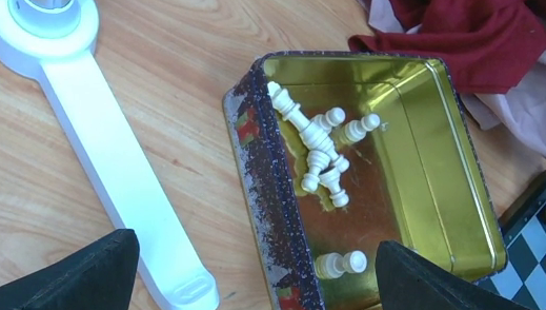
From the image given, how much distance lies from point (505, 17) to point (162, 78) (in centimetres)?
26.6

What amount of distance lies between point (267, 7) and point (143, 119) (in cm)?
14.5

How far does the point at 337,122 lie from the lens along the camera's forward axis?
323mm

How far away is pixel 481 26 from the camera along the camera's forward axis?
36.6cm

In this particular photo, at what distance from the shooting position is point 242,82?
28.9 cm

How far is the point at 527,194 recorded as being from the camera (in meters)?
0.44

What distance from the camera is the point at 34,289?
8.9 cm

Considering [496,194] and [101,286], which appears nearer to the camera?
[101,286]

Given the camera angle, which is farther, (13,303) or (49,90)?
(49,90)

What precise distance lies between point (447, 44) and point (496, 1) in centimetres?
4.4

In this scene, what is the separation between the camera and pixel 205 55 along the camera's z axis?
0.32 metres

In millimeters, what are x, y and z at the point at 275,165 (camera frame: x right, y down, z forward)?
(1, 6, 264)

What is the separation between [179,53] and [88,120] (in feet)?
0.30

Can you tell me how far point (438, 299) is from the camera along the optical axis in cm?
9.7

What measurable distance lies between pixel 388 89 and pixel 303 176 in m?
0.13

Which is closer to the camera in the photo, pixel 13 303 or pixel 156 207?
pixel 13 303

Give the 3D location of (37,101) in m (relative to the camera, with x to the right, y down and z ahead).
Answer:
(-0.135, -0.030, 0.256)

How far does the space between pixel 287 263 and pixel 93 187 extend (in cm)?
12.1

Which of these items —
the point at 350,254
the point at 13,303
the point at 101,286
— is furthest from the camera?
the point at 350,254

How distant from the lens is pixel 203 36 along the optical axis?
1.074ft

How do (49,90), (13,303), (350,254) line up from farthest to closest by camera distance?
(350,254) > (49,90) > (13,303)

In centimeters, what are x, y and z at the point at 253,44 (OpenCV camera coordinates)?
(-1.5, -8.2, 34.7)

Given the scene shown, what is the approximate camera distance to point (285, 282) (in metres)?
0.27
